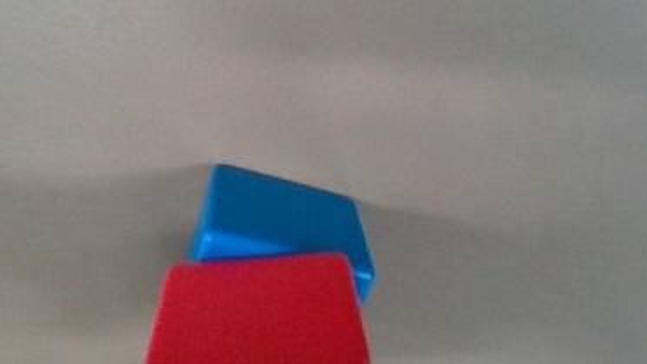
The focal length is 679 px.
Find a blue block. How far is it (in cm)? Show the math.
Position in the image: (275, 218)
Opposite edges: (201, 210), (369, 253)
Size in the image = √((369 − 201)² + (253 − 210)²) = 173 px
True size ≈ 5.0 cm
Distance from the camera = focal length × true size ÷ size in the image = 679 × 5.0 ÷ 173 = 19.6 cm
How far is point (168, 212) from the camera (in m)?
0.228
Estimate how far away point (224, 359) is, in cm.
14.8
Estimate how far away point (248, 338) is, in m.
0.155
